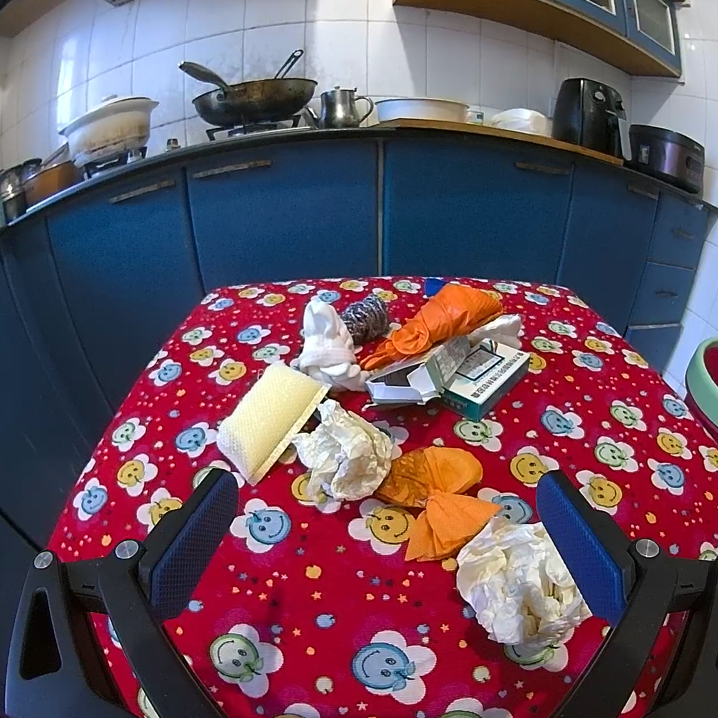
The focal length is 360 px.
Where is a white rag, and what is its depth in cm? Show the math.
Position in the image: (327, 344)
Endpoints: (327, 387), (342, 319)
Apparent size = √((342 - 327)² + (387 - 319)²) = 70 px
Actual size ≈ 6.0 cm
Depth = focal length × actual size / apparent size = 360 × 6.0 / 70 = 30.9 cm
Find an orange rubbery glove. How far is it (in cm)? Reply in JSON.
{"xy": [433, 324], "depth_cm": 25.4}
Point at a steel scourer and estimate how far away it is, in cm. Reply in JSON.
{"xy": [365, 318], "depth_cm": 34.3}
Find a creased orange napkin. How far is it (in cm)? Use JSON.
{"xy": [439, 493], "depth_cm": 19.1}
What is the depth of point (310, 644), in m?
0.13
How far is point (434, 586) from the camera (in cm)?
16.2
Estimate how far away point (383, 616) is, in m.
0.15
